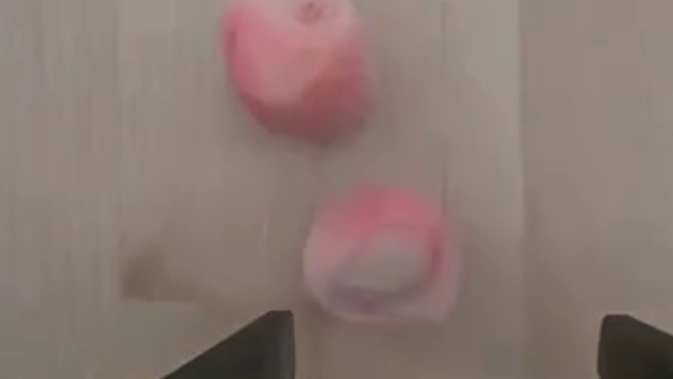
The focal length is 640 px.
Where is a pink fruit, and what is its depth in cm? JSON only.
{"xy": [295, 32], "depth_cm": 11.8}
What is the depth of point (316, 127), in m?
0.130
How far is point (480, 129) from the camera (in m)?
0.148
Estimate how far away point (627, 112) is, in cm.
15.0
